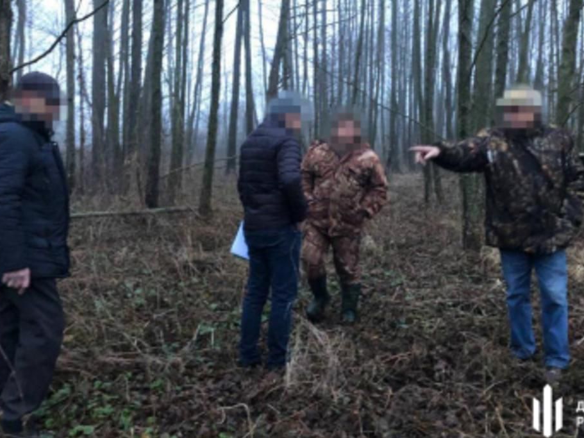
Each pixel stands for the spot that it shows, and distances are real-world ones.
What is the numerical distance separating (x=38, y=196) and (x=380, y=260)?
487 cm

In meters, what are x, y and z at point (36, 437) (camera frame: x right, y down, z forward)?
(-1.38, 1.18, 3.40)

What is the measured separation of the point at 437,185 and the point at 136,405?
9.84m

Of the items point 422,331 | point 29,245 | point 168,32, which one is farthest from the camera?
point 168,32

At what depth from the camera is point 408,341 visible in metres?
4.67

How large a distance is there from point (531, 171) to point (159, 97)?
7616mm

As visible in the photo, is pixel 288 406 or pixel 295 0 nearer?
pixel 288 406

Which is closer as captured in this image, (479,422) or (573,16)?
(479,422)

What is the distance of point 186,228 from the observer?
8614 mm

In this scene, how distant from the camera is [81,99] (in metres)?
14.0

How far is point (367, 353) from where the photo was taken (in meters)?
4.45

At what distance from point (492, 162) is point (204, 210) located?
6059mm

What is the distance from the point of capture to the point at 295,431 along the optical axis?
3412 millimetres

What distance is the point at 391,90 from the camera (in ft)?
99.5

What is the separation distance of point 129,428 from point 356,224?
8.24 ft

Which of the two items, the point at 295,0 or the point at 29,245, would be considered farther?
the point at 295,0

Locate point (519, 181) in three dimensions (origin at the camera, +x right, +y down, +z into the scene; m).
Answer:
(1.49, -0.25, 3.95)

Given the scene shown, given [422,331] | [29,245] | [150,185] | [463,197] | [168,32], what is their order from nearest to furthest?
[29,245] → [422,331] → [463,197] → [150,185] → [168,32]

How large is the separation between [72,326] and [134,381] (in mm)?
933

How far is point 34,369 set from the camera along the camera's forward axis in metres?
3.34

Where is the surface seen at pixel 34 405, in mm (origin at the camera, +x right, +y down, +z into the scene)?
(-1377, 1001, 3373)

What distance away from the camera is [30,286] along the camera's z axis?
331 cm

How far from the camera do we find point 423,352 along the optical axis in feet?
14.1
